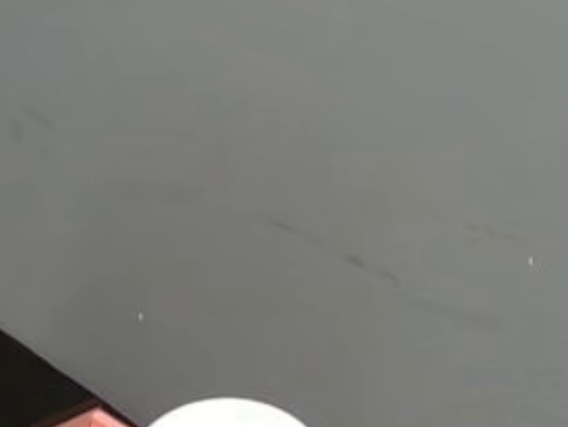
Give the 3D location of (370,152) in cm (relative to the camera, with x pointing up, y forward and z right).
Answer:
(3.0, 42.6, 4.2)

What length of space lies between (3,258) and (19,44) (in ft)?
0.572

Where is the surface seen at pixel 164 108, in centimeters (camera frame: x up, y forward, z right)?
(6.3, 50.8, -7.4)

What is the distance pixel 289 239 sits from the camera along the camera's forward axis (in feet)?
1.531

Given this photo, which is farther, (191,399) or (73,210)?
(73,210)

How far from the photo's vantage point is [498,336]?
399mm

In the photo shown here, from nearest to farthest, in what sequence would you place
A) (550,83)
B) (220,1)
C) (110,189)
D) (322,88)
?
1. (550,83)
2. (322,88)
3. (220,1)
4. (110,189)

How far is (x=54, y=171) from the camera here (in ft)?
1.925

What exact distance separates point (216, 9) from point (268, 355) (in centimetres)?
20.1

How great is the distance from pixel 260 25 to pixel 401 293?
0.529ft

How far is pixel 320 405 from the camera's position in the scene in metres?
0.472

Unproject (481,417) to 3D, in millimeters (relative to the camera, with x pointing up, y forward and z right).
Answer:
(-102, 410, 98)

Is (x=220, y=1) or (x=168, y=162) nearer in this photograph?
(x=220, y=1)

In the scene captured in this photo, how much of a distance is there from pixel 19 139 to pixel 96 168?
88 millimetres

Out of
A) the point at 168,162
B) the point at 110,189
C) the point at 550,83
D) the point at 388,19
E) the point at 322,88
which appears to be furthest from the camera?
the point at 110,189

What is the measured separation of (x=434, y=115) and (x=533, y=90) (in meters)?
0.047

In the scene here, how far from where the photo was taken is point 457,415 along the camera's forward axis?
419mm

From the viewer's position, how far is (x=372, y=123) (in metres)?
0.423

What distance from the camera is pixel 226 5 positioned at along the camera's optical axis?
0.466 meters

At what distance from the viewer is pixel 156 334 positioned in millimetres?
551

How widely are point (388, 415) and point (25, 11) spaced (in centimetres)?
36.8

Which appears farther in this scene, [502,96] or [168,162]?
[168,162]

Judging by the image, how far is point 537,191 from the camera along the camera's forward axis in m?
0.378
